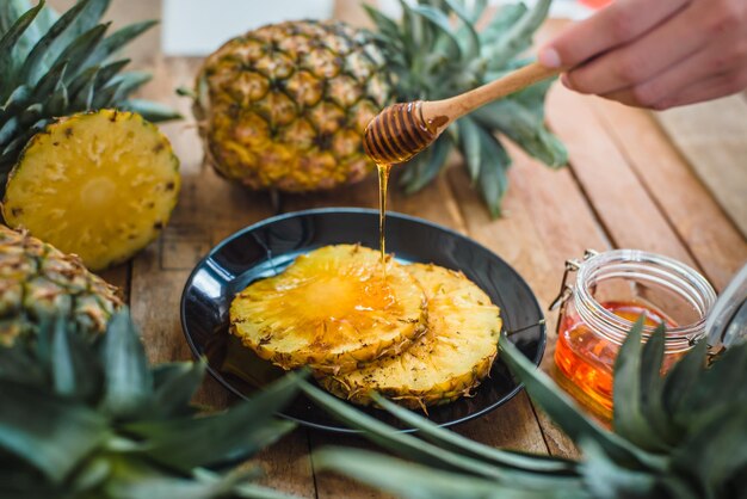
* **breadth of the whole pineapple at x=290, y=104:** 12.4 cm
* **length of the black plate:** 21.1 cm
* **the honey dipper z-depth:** 73.4 cm
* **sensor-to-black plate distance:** 83.7 cm
